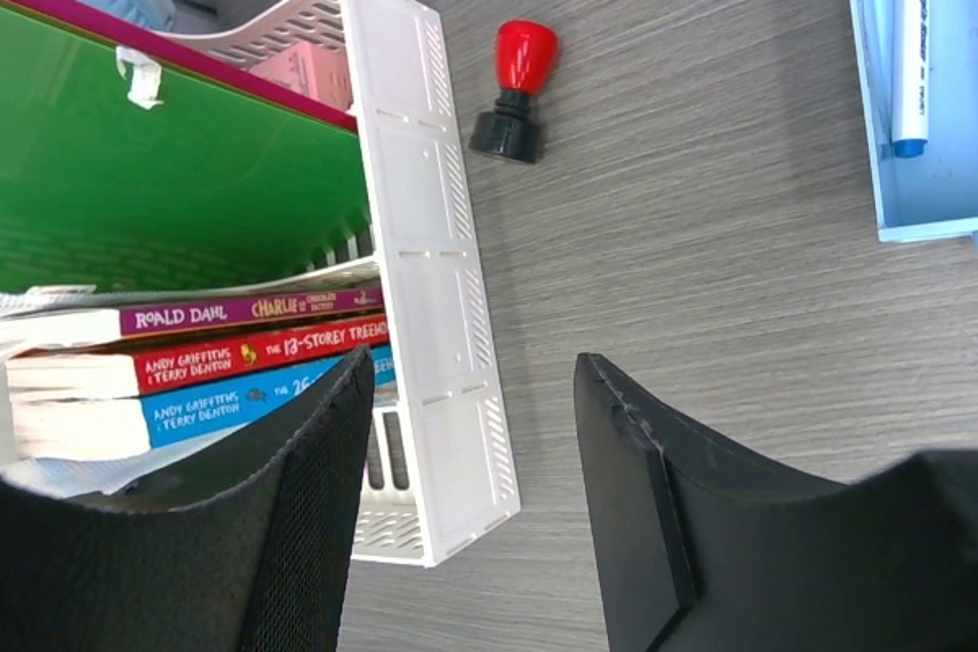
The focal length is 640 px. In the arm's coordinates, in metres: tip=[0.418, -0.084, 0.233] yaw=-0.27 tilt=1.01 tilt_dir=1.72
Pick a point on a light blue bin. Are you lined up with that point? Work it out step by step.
Light blue bin: at (946, 193)
Where the gripper would land, going straight down: (714, 319)
Offset right in the picture ≈ 0.100 m
Offset up in the picture ≈ 0.057 m
Picture right, in the arm's axes = (cos(yaw), sin(yaw)) = (cos(-0.27), sin(-0.27)) = (0.964, -0.267)
Picture up, in the arm's axes = (-sin(yaw), cos(yaw)) = (0.267, 0.964)
Move = offset right · picture right + offset up · picture up = 0.100 · (0.964, -0.267) + 0.057 · (0.267, 0.964) = (0.112, 0.028) m
Target = tip + move = (0.418, -0.084) + (0.112, 0.028) = (0.530, -0.056) m
Length of the move = √(0.112² + 0.028²) = 0.115 m
Lined up (within 0.02 m)? 0.115 ≥ 0.02, so no
